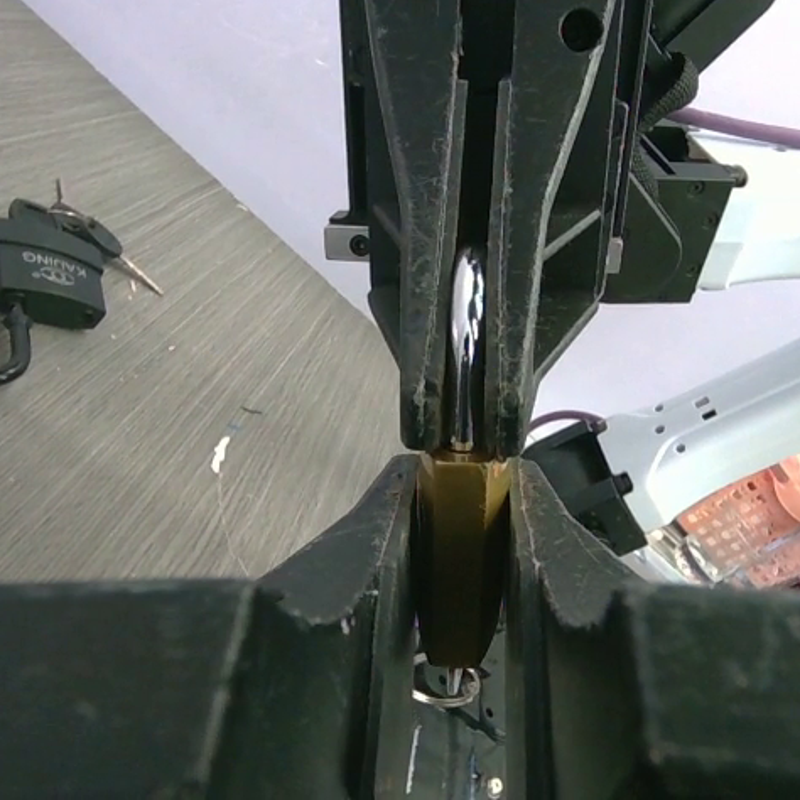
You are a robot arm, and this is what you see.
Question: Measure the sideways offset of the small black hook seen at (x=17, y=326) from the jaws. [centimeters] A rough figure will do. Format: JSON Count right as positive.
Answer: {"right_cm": -22}

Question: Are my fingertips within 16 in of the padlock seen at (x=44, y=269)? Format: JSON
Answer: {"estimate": true}

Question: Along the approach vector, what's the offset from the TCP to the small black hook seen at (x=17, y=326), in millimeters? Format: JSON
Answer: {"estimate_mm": 149}

